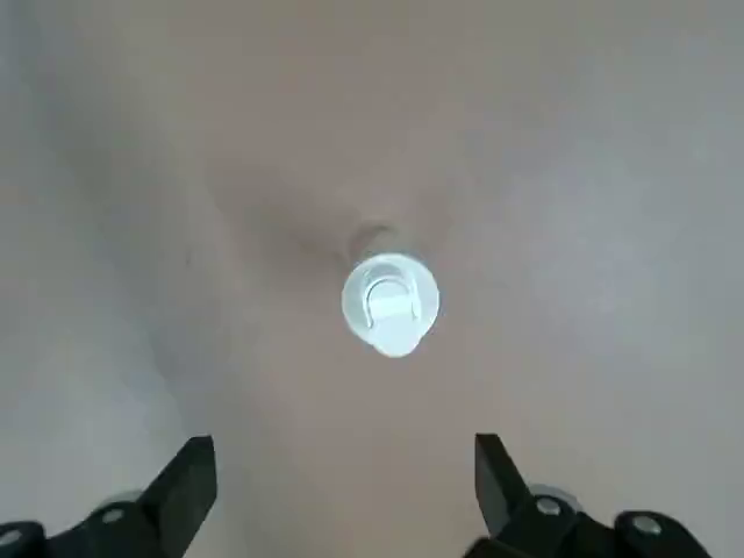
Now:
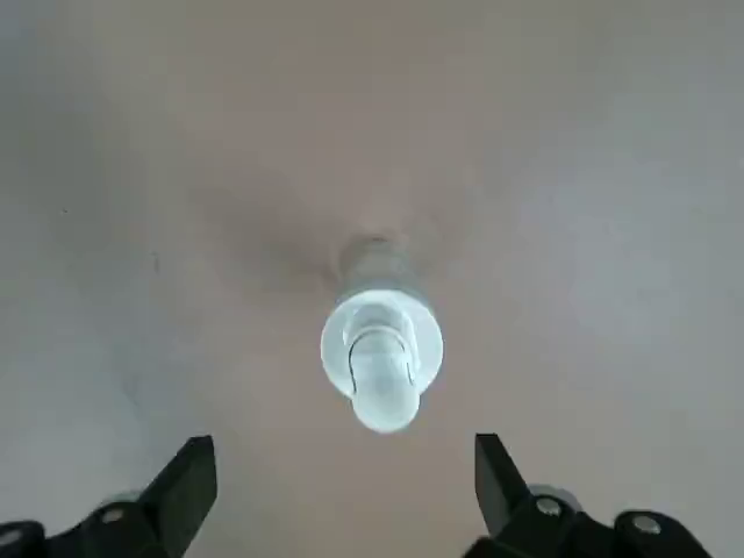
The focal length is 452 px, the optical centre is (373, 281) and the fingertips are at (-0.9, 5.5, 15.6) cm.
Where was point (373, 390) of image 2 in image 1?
[387, 324]
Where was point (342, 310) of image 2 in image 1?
[357, 271]
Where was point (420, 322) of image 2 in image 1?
[421, 278]
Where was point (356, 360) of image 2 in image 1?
[373, 303]
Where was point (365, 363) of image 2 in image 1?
[380, 304]
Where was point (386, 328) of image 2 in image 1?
[395, 278]
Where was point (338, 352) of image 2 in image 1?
[357, 304]
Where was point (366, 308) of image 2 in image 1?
[378, 267]
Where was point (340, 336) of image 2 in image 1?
[357, 290]
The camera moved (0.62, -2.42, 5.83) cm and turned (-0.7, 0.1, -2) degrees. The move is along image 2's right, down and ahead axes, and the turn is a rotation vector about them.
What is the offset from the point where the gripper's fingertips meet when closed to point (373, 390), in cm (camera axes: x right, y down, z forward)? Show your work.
Same point in image 1: (387, 324)
Lens distortion: small
Corrected for the turn = (387, 324) rotated by (0.7, -0.1, 2) degrees = (385, 319)
Parallax in y = 319 - 390 = -71 px
Pixels from centre = 319 - 281 = 38 px
Depth = (focal length * move down - pixels from centre * move ahead) / parallax = (452 * (-2.42) - 38 * 5.83) / (-71) = (-1093.84 - 221.54) / (-71) = -1315.38 / (-71) = 18.5 cm
Right of the camera = (x - centre x) * depth / focal length = (373 - 373) * 18.5 / 452 = 0.0 cm
Down from the camera = (y - centre y) * depth / focal length = (390 - 281) * 18.5 / 452 = 4.5 cm
Offset = (right, down, depth) - fingertips = (0.0, 4.5, 18.5) - (-0.9, 5.5, 15.6) = (0.9, -1.0, 2.9) cm
Between the fingers? no
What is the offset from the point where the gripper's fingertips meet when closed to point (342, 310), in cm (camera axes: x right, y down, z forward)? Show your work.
Same point in image 1: (357, 271)
Lens distortion: small
Corrected for the turn = (357, 271) rotated by (0.7, -0.1, 2) degrees = (357, 265)
Parallax in y = 265 - 310 = -45 px
Pixels from centre = 265 - 281 = -16 px
Depth = (focal length * move down - pixels from centre * move ahead) / parallax = (452 * (-2.42) - (-16) * 5.83) / (-45) = (-1093.84 - (-93.28)) / (-45) = -1000.56 / (-45) = 22.2 cm
Right of the camera = (x - centre x) * depth / focal length = (342 - 373) * 22.2 / 452 = -1.5 cm
Down from the camera = (y - centre y) * depth / focal length = (310 - 281) * 22.2 / 452 = 1.4 cm
Offset = (right, down, depth) - fingertips = (-1.5, 1.4, 22.2) - (-0.9, 5.5, 15.6) = (-0.6, -4.1, 6.6) cm
Between the fingers? no
